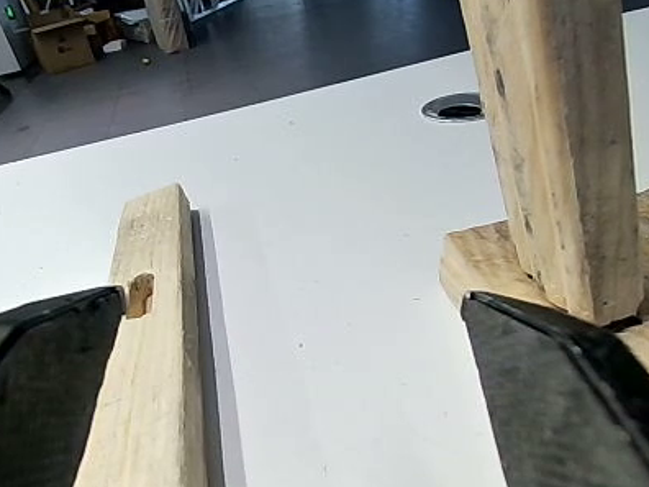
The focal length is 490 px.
With point column 230, row 253 set to zero depth, point column 38, row 191 sits at 11.0 centimeters.
The distance from the camera to point column 59, row 369 comes out to 7.3 centimeters.
Along the camera's viewing axis, point column 20, row 317 is 7.1 centimeters out.
Point column 576, row 87 and point column 500, row 292 sit about 7.1 centimeters from each other.
The direct distance between point column 20, row 317 and point column 38, row 191 works out to 34.4 centimeters.
